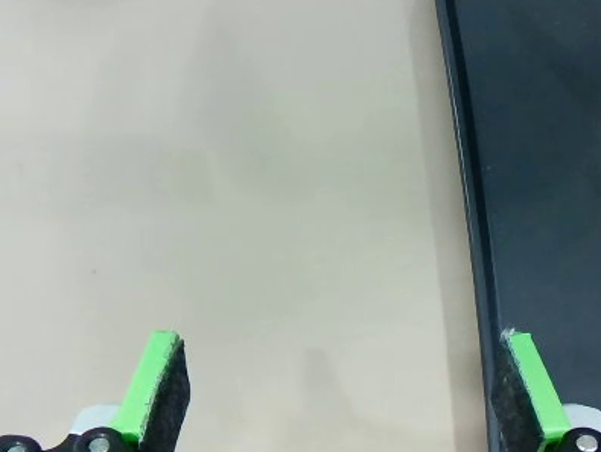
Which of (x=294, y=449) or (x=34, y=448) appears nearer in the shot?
(x=34, y=448)

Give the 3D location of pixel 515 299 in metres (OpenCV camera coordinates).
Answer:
(0.105, 0.037, 0.255)

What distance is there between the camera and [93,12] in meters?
0.261

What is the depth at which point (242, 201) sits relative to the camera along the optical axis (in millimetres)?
257

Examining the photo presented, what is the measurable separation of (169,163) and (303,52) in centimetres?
8.5

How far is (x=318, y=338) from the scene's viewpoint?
0.253m

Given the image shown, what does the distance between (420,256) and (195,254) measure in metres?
0.106

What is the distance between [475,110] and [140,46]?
0.172m

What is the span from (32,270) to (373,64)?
0.650 feet

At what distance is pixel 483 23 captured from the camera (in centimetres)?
26.6

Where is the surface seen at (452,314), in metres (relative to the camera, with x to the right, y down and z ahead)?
(0.073, 0.043, 0.257)

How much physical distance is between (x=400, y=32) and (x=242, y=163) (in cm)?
10.5

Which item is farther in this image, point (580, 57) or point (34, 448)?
point (580, 57)

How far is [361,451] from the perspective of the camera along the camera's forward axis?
250 mm

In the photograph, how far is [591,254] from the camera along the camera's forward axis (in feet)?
0.848

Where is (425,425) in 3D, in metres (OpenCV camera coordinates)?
(0.059, 0.098, 0.252)

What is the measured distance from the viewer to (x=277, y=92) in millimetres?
261

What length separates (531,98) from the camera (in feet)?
0.865

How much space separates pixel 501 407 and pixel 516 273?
0.463 feet

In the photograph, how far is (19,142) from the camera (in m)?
0.254
